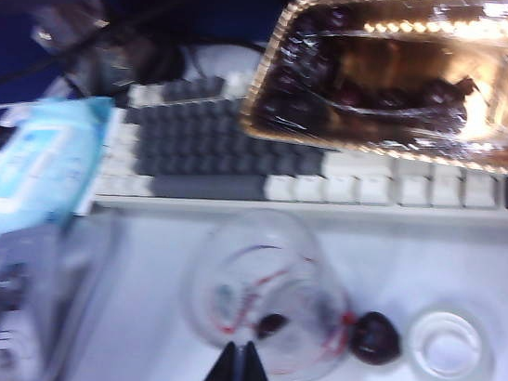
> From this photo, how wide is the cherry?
2.8 cm.
